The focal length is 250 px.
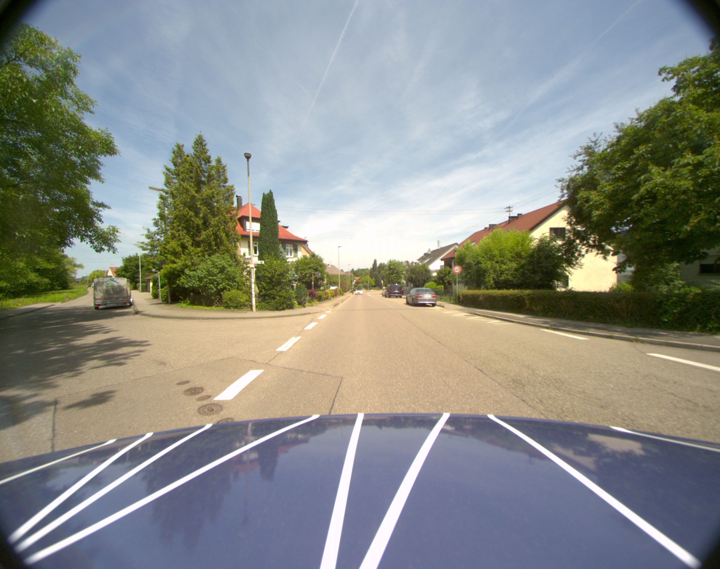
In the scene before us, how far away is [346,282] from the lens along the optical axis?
57.4 metres

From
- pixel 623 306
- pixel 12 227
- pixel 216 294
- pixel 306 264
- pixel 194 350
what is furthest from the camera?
pixel 306 264

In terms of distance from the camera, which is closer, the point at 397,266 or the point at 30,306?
the point at 30,306

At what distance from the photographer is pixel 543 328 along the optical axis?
9.02m

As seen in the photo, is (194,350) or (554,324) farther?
(554,324)

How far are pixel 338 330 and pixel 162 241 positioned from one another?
15.7 m

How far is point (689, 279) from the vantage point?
59.2 ft

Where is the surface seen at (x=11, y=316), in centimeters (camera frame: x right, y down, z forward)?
(-2114, 174, 1526)

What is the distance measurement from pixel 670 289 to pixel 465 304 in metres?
12.4

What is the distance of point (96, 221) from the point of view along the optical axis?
34.8ft

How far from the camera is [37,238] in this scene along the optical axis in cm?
897

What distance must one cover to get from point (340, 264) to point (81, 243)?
3279cm

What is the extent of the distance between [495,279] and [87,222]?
99.4ft

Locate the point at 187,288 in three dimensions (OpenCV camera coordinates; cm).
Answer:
(-1014, 5, 1471)

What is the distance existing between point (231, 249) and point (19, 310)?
54.4 feet

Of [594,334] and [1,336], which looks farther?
[1,336]

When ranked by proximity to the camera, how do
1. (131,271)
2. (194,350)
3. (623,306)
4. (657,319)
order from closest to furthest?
(194,350) → (657,319) → (623,306) → (131,271)

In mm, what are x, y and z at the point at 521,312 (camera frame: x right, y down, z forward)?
(7783, 1221, 12310)

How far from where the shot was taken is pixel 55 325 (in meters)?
11.3

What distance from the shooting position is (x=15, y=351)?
7029 mm

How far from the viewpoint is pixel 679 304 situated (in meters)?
7.19

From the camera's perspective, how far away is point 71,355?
6.53m

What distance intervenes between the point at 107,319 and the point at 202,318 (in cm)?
499
